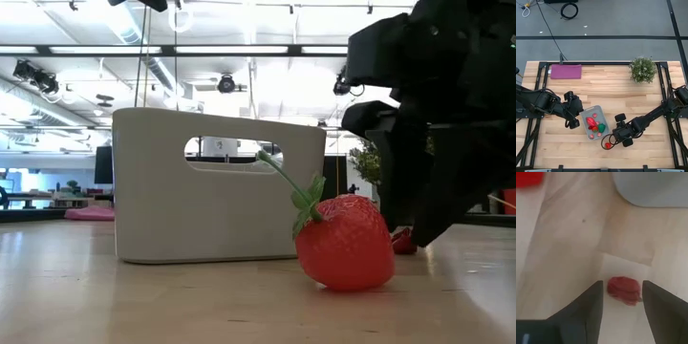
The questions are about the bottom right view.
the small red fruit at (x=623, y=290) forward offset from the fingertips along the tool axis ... 0.3 inches
